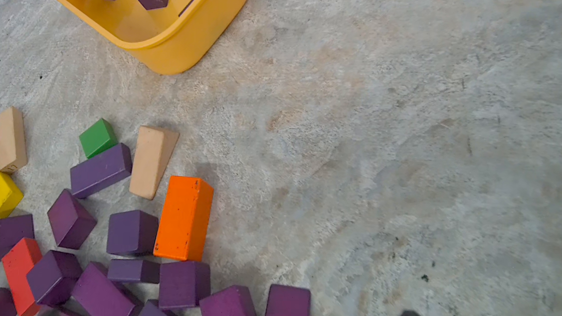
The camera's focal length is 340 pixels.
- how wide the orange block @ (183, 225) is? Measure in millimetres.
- The orange block @ (183, 225): about 39 millimetres.
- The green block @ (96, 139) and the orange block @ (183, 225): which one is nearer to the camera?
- Looks like the orange block.
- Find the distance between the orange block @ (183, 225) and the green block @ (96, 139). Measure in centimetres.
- Just about 14.9 centimetres.
